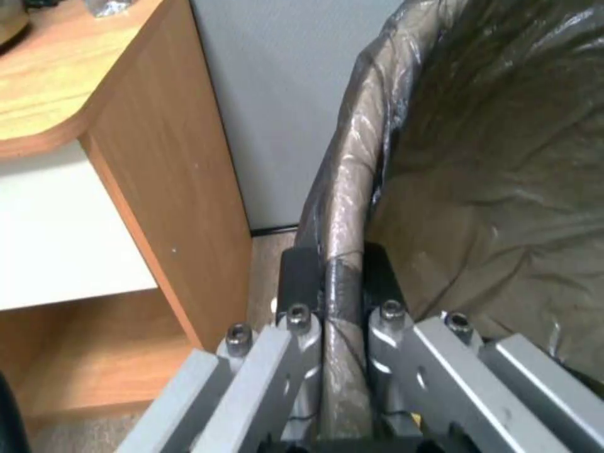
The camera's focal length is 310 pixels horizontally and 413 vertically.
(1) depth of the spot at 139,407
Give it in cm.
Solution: It's 52.7 cm away.
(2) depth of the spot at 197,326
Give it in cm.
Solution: It's 41.9 cm away.
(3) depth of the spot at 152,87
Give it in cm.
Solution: It's 35.2 cm away.
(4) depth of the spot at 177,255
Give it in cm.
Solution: It's 38.0 cm away.
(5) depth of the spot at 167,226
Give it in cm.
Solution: It's 36.2 cm away.
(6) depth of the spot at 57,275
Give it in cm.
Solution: It's 34.1 cm away.
